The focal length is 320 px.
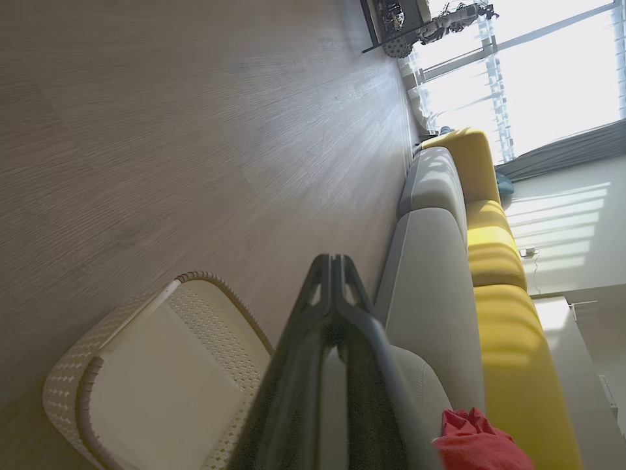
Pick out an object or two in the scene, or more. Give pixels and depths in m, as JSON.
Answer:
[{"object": "basket", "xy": [212, 320], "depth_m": 0.503}]

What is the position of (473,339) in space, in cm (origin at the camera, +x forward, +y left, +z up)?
(120.1, -62.5, -40.9)

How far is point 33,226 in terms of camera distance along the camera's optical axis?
0.421 m

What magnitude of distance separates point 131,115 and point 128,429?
1.600 ft

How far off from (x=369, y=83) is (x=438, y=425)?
79.74 inches

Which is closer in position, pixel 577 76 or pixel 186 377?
pixel 186 377

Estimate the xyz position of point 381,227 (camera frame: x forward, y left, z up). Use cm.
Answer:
(164.2, -35.5, 4.0)

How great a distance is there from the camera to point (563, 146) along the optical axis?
3.206 metres

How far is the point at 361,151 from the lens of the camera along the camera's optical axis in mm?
1632

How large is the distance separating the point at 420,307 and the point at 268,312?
23.77 inches

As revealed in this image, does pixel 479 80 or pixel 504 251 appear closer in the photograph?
pixel 504 251

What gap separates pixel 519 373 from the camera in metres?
1.340

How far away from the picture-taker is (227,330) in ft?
1.688

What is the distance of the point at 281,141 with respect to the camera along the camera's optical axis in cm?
97.8

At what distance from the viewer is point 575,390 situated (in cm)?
143.7

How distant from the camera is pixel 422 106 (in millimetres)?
3450

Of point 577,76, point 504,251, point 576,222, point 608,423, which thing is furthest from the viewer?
point 577,76

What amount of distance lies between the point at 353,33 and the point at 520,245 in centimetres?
211.4
